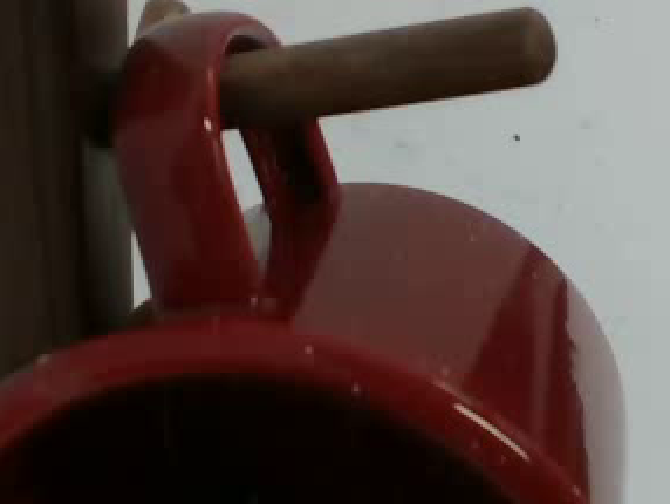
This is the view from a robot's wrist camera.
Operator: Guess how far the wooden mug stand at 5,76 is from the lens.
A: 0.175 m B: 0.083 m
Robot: A
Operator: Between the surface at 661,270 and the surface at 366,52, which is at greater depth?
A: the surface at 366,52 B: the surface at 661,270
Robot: B
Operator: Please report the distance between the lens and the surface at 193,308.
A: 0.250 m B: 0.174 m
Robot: B
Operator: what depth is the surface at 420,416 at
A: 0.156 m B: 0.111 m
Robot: A
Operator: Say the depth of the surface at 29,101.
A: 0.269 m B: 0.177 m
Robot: B
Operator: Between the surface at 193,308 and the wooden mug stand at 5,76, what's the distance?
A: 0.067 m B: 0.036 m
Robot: B
